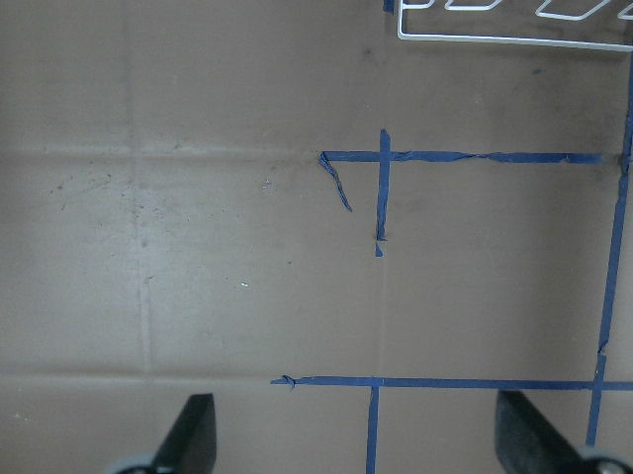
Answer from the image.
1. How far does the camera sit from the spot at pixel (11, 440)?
about 51.9 cm
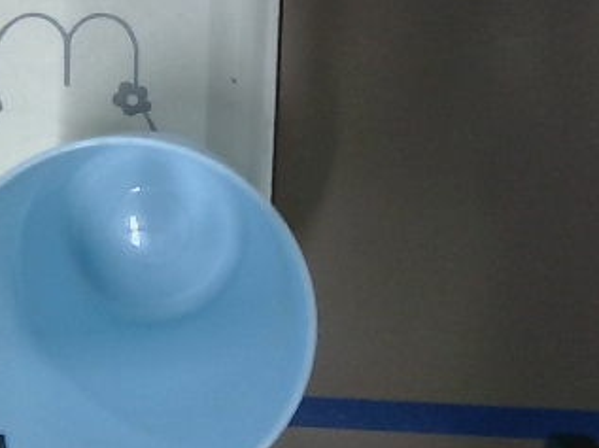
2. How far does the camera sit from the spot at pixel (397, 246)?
about 26.7 cm
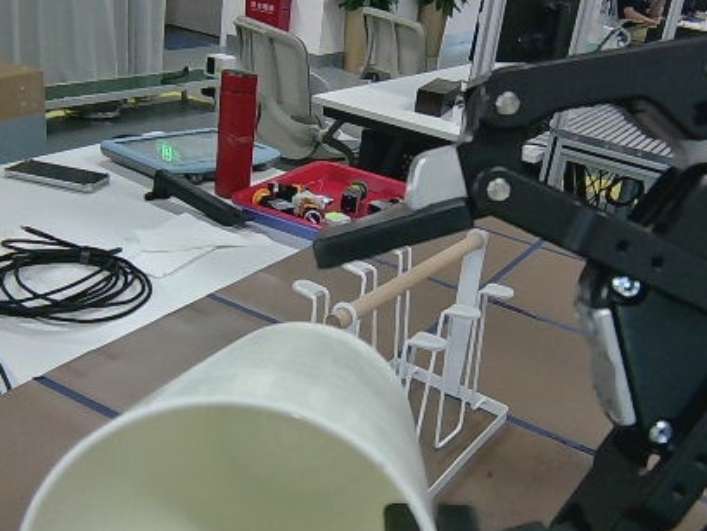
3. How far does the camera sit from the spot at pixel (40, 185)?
about 139.4 cm
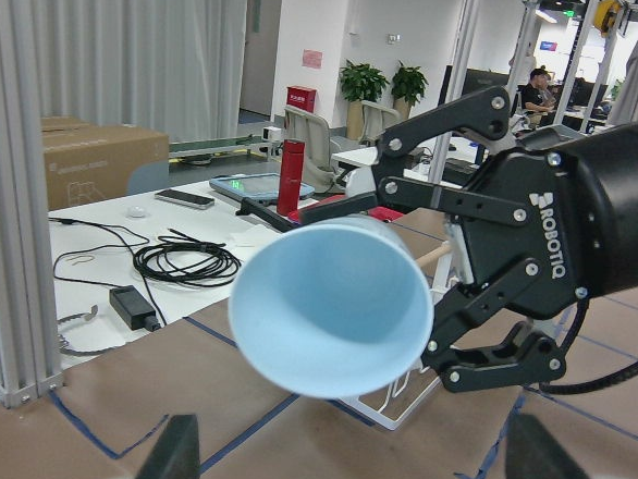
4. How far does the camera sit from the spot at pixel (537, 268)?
about 26.5 cm
